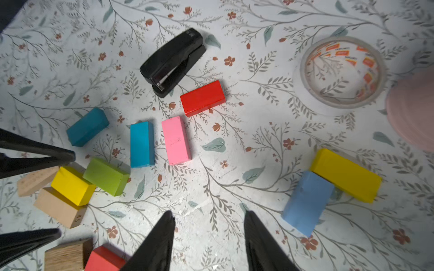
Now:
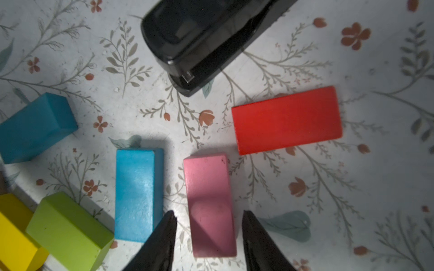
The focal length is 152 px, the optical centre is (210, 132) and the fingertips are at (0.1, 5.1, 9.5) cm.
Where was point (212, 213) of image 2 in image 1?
[176, 142]
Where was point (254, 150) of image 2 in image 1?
[191, 111]
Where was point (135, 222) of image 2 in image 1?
[141, 157]
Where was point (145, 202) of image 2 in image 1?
[145, 147]
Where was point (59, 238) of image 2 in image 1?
[101, 175]
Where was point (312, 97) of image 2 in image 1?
[210, 85]
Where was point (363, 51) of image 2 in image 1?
[233, 66]
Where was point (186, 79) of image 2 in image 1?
[160, 89]
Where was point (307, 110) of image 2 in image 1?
[209, 90]
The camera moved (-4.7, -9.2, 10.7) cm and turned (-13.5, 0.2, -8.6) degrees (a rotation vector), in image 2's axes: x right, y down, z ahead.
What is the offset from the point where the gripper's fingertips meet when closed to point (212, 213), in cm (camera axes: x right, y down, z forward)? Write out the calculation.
Same point in image 1: (176, 142)
Lens distortion: small
Without the rotation = (176, 142) rotated by (13.5, -0.2, 8.6) degrees = (176, 101)
Parallax in y = 101 - 213 = -112 px
Pixels from centre = 101 - 132 = -31 px
Depth = (focal length × move down - pixels from centre × move ahead) / parallax = (152 × (-9.2) - (-31) × 10.7) / (-112) = (-1398.4 - (-331.7)) / (-112) = -1066.7 / (-112) = 9.5 cm
Right of the camera ≈ 0.1 cm
Down from the camera ≈ 4.7 cm
Offset = (right, down, depth) - fingertips = (0.1, 4.7, 9.5) - (0.1, 5.1, 9.5) = (0.0, -0.4, 0.0) cm
Between the fingers? yes
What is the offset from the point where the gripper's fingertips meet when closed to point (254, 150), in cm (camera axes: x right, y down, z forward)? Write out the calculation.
Same point in image 1: (191, 111)
Lens distortion: small
Without the rotation = (191, 111) rotated by (13.5, -0.2, 8.6) degrees = (196, 70)
Parallax in y = 70 - 150 = -80 px
Pixels from centre = 70 - 132 = -62 px
Depth = (focal length × move down - pixels from centre × move ahead) / parallax = (152 × (-9.2) - (-62) × 10.7) / (-80) = (-1398.4 - (-663.4)) / (-80) = -735 / (-80) = 9.2 cm
Right of the camera = (x - centre x) × depth / focal length = (254 - 210) × 9.2 / 152 = 2.7 cm
Down from the camera = (y - centre y) × depth / focal length = (150 - 132) × 9.2 / 152 = 1.1 cm
Offset = (right, down, depth) - fingertips = (2.7, 1.1, 9.2) - (0.1, 5.1, 9.5) = (2.6, -4.0, -0.3) cm
Between the fingers? no
